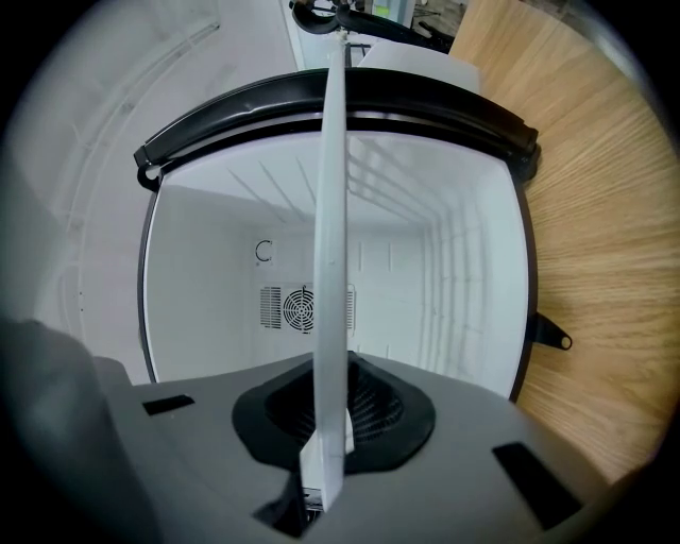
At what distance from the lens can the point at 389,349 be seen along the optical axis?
291mm

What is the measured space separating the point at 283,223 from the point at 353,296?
0.637 feet

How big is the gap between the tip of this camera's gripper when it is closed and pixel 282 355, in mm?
257

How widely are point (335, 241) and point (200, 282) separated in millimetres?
244

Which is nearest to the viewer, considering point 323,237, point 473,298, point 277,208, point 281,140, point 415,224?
point 323,237

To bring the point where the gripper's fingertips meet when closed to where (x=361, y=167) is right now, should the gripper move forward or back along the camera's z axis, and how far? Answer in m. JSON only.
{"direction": "forward", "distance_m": 0.044}

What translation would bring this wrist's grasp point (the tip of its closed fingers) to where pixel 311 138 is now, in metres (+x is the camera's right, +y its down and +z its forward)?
(-0.020, -0.171, 0.011)

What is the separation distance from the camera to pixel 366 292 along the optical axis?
0.984 ft

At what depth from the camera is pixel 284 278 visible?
1.020 ft

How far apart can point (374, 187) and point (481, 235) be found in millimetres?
145

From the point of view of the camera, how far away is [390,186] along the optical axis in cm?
17.9

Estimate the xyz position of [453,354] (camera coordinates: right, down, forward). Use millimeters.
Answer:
(170, 125, 202)

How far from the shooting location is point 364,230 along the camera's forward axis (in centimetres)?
29.8

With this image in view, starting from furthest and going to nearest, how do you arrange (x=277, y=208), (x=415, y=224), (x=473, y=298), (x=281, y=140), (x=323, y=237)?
(x=415, y=224) > (x=277, y=208) > (x=473, y=298) > (x=281, y=140) > (x=323, y=237)

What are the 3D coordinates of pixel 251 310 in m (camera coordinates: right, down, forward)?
(-0.190, 0.081, 0.307)

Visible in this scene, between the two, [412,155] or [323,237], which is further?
[412,155]

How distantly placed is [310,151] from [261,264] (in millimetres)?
250

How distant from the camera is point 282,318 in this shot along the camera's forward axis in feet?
1.008

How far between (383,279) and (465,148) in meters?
0.236

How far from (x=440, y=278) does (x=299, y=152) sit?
279mm

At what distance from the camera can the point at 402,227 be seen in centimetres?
28.6

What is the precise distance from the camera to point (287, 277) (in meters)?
0.310

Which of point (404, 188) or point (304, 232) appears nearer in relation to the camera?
point (404, 188)

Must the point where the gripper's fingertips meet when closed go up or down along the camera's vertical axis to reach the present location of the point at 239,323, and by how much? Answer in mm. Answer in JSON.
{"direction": "down", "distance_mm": 47}

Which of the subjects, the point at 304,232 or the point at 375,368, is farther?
the point at 304,232

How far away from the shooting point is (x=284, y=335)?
305 millimetres

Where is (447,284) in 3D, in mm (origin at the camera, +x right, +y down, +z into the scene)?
(172, 19, 235)
